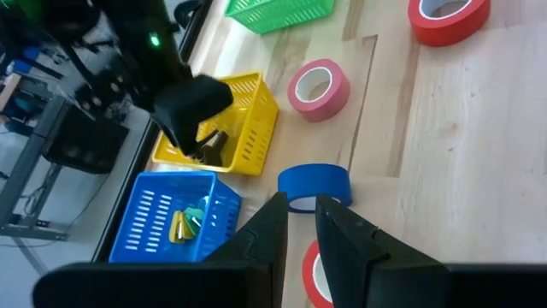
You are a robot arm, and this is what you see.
Operator: How far does the red tape roll near (441, 31) lie from the point of view of this shot?
Robot: About 23.1 centimeters.
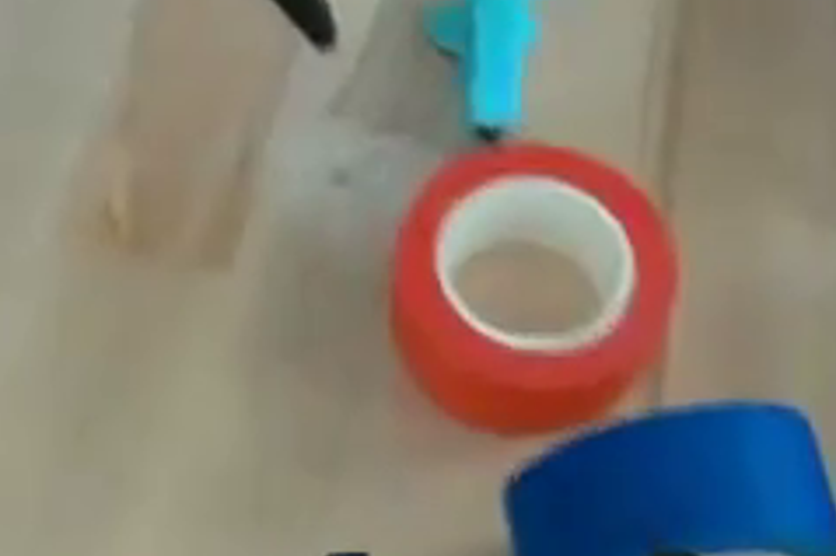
Operator: How far does the red tape roll lie from the point of view of this shot?
Robot: About 23.6 centimeters.
